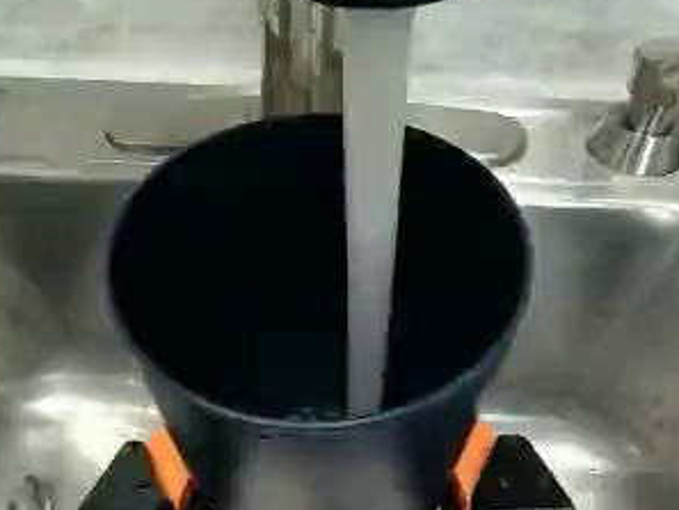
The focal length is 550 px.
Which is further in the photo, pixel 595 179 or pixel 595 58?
pixel 595 58

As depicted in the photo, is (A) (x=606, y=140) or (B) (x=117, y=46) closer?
(A) (x=606, y=140)

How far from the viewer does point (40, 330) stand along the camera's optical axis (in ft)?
1.334

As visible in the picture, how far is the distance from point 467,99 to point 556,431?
0.248 m

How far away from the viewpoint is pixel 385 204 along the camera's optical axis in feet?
0.376

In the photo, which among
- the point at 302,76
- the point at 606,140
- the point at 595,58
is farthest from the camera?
the point at 595,58

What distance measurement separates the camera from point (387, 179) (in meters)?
0.113

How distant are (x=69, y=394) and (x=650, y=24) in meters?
0.496

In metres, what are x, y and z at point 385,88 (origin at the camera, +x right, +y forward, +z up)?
(0.008, 0.104, 0.030)

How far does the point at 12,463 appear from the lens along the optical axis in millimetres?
395

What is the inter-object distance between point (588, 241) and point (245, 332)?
0.241 m

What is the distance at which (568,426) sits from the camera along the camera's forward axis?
40.0 centimetres

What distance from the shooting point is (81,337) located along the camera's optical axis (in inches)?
16.35

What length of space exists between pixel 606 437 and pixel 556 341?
0.091m

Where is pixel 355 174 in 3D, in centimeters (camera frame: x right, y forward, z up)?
(0.3, 11.3, 1.6)

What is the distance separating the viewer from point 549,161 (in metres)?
0.332

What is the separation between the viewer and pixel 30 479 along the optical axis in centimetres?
38.6
